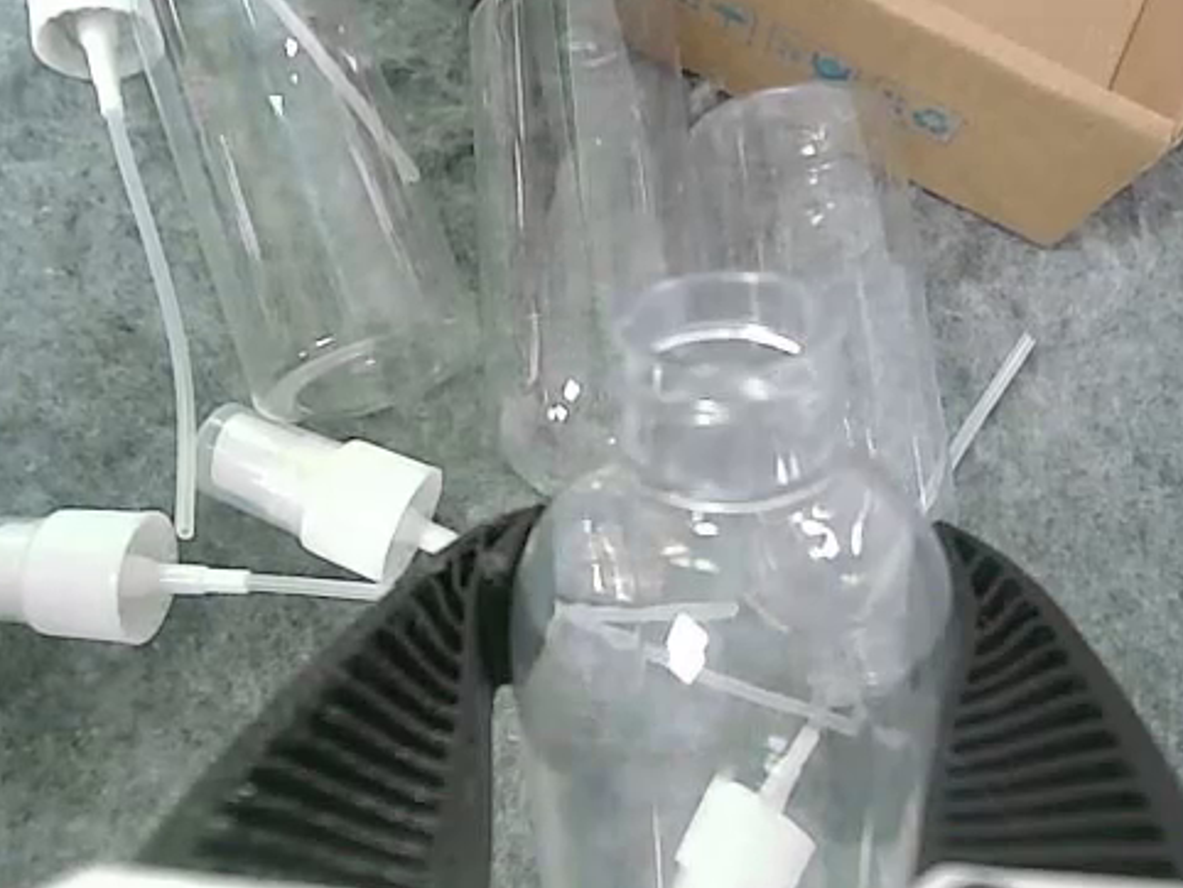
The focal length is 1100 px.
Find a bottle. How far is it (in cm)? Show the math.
Position in the image: (730, 634)
Edge pixels: (514, 615), (948, 615)
Size in pixels = 948 − 514 = 434 px
Actual size ≈ 4.6 cm
Distance from the camera = focal length × actual size ÷ size in pixels = 1100 × 4.6 ÷ 434 = 11.7 cm
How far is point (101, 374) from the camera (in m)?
0.218
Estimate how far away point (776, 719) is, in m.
0.112
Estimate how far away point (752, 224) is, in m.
0.215
